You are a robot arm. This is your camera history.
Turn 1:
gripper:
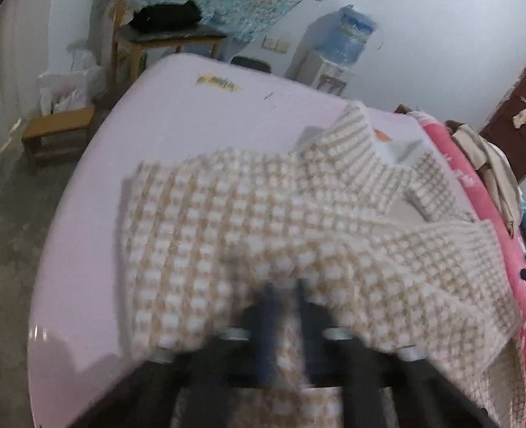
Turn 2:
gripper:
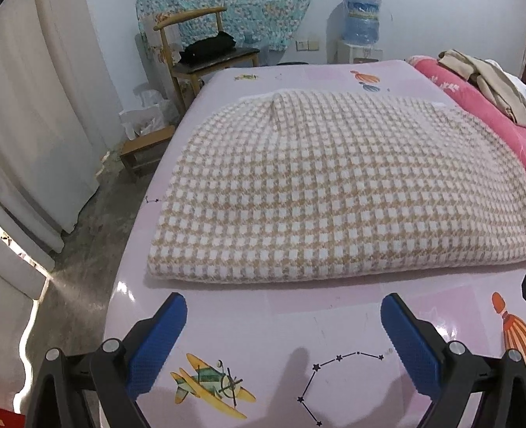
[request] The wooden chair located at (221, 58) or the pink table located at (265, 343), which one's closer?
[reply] the pink table
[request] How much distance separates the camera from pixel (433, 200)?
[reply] 6.7 inches
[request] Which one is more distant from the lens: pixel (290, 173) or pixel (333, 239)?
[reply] pixel (290, 173)
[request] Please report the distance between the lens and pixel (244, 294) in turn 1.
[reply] 5.1 inches
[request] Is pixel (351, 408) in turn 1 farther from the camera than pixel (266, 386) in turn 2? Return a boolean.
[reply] false
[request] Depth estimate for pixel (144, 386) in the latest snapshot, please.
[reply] 2.4 inches
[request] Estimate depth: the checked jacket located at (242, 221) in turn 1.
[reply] 6.2 inches
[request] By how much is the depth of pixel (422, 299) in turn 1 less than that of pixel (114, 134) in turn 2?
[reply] 44.8 inches
